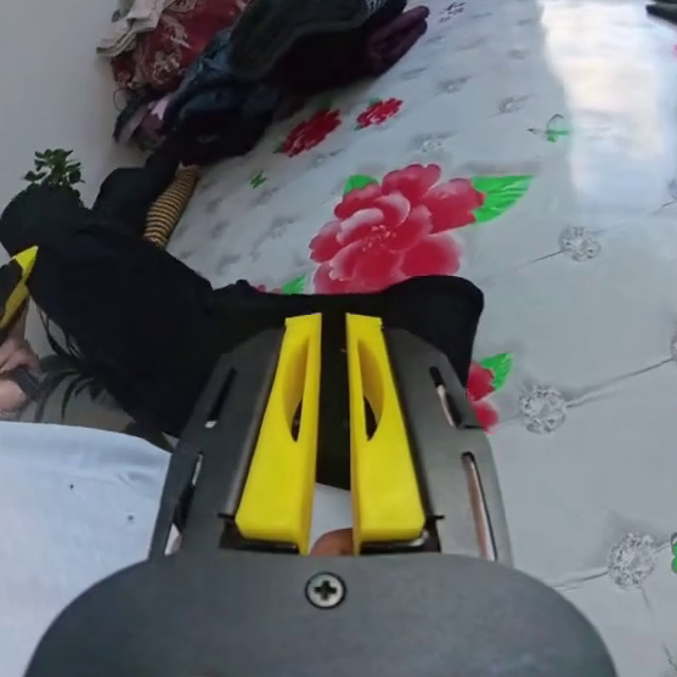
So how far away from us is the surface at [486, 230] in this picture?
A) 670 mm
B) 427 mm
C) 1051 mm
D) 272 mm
B) 427 mm

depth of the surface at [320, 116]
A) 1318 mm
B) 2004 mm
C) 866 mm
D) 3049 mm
C) 866 mm

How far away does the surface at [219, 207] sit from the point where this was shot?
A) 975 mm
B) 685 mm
A) 975 mm

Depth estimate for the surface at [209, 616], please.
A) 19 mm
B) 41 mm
B) 41 mm

